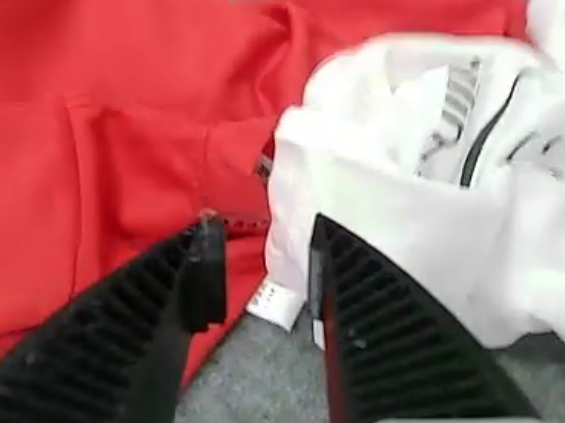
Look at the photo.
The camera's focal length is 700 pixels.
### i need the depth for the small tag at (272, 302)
24.1 cm

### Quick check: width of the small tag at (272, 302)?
1.6 cm

